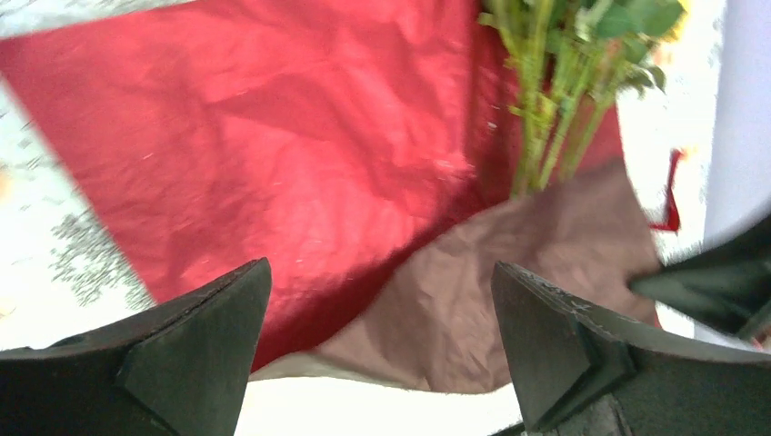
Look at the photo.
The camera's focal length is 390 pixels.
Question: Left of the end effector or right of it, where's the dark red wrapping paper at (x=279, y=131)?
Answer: left

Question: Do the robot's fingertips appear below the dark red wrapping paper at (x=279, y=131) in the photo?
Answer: yes

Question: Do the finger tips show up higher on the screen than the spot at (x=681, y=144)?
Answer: no

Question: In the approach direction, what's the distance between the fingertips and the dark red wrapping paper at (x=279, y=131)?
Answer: 122 mm

